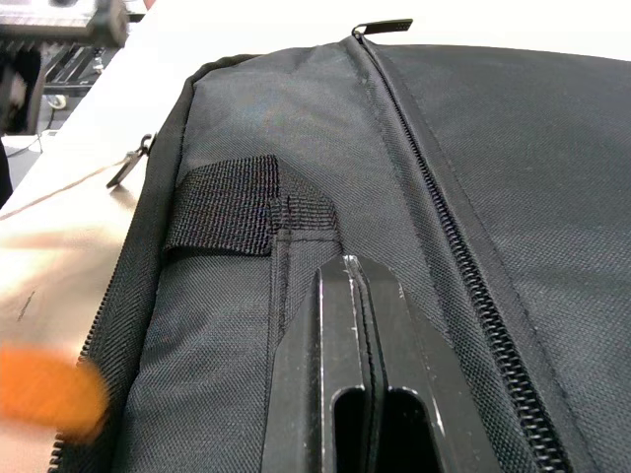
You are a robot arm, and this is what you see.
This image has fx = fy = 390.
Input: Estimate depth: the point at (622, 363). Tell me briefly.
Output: Around 82 millimetres.
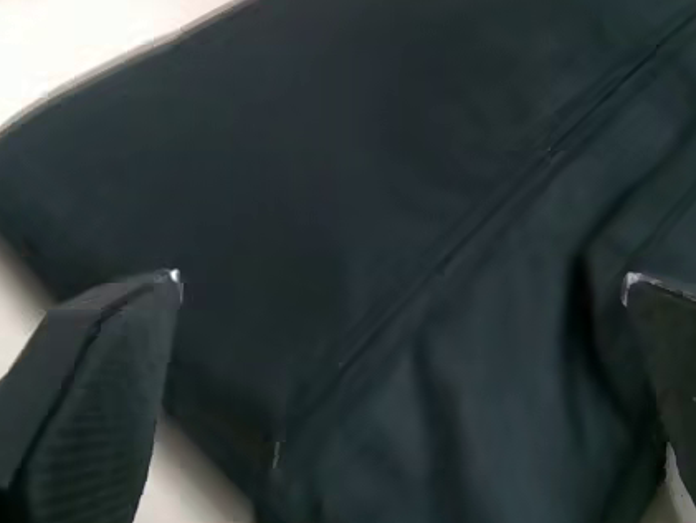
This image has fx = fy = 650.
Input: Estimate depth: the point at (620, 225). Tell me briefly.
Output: Around 252 millimetres.
